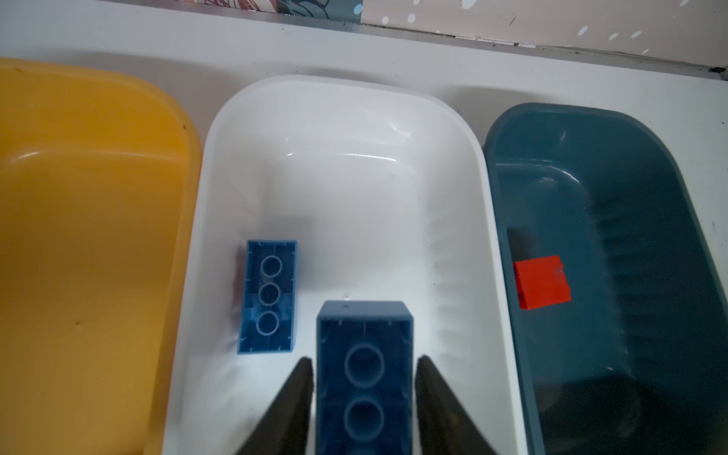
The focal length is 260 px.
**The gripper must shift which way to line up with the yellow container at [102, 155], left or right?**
Left, judging by the image.

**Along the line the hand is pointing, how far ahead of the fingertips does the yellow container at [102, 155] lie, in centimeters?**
11.8 cm or so.

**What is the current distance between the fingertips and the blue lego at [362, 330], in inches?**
My estimate: 0.9 in.

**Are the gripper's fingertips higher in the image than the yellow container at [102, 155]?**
No.

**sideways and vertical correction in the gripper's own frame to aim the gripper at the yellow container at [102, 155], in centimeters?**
Shift 17.8 cm left and 4.7 cm up.

